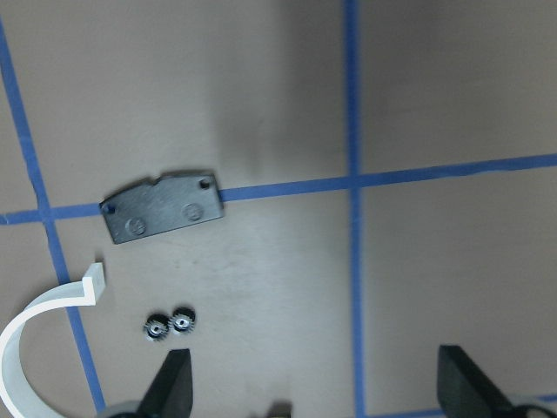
(1) distance camera the small black toothed bearing gear at (183, 320)
Use cm.
Solution: 34.7 centimeters or so.
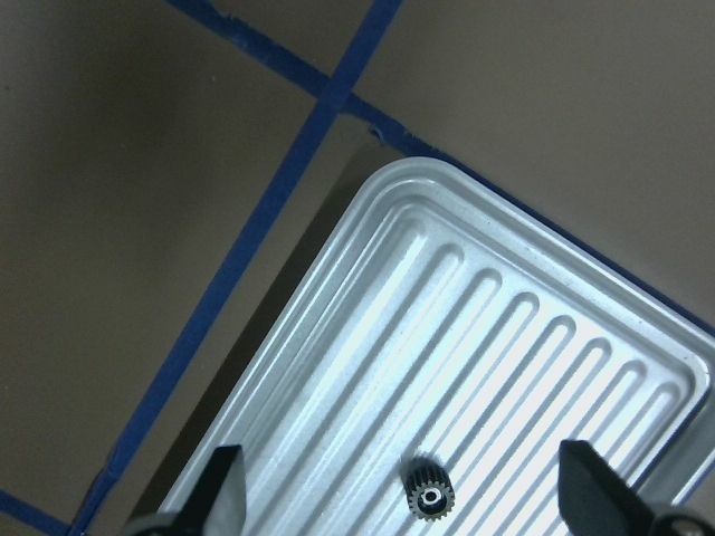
(2) distance camera the small black toothed bearing gear at (428, 486)
Use cm.
Solution: 23.1 centimeters or so.
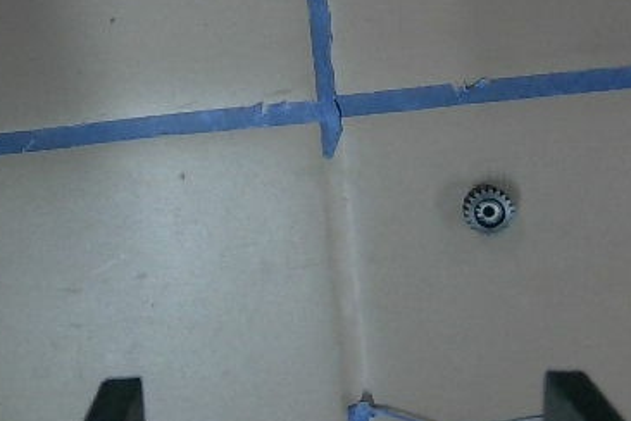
(3) distance camera the small black toothed bearing gear at (487, 209)
Use cm.
Solution: 35.6 centimeters or so.
